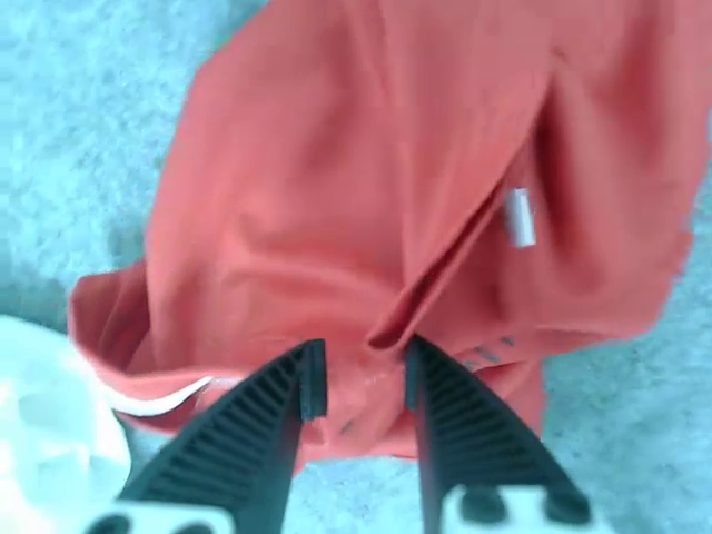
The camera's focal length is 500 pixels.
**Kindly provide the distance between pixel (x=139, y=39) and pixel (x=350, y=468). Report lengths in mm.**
They're about 194 mm apart.

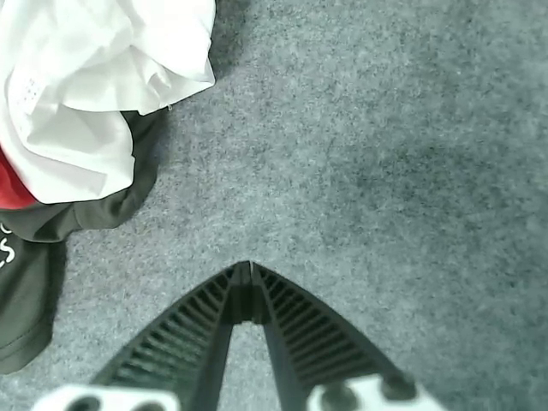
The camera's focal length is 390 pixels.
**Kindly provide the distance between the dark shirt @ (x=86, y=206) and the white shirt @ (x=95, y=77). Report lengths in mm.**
They're about 75 mm apart.

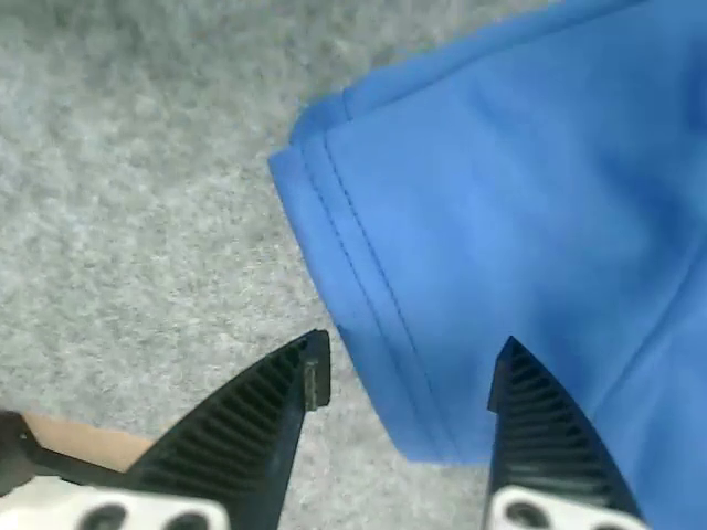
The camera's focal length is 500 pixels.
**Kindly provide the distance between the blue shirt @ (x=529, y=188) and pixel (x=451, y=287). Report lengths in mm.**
They're about 36 mm apart.

